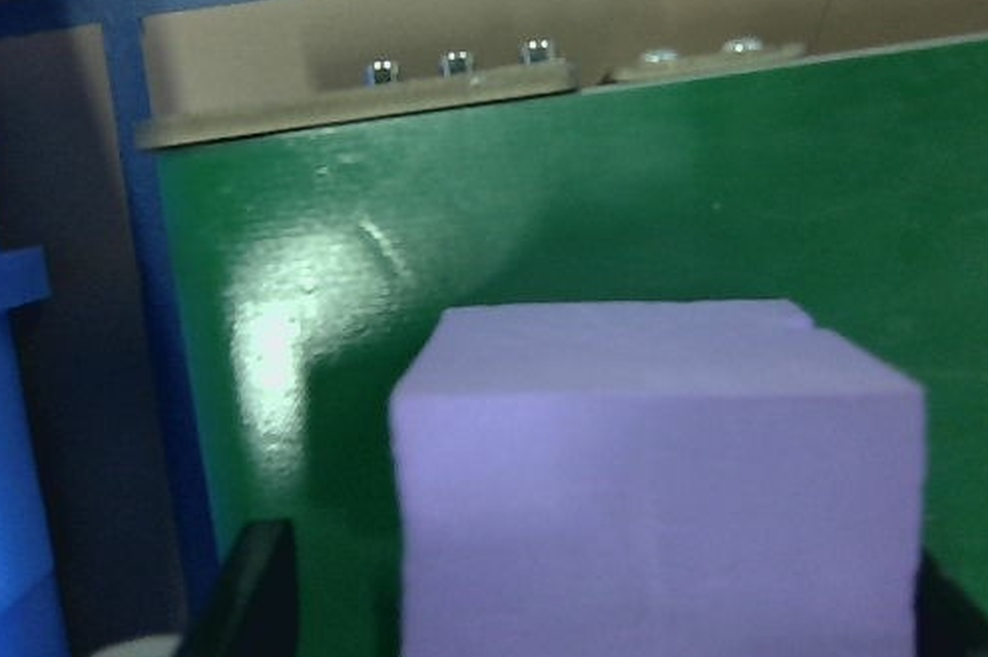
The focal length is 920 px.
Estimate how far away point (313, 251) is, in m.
0.171
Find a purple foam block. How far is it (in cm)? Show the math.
Position in the image: (656, 496)
Edges: (397, 493), (923, 493)
Apparent size = 923 − 397 = 526 px
Physical size ≈ 6.9 cm
Depth = focal length × physical size ÷ apparent size = 920 × 6.9 ÷ 526 = 12.1 cm
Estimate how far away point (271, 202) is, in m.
0.171
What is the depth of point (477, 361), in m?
0.138
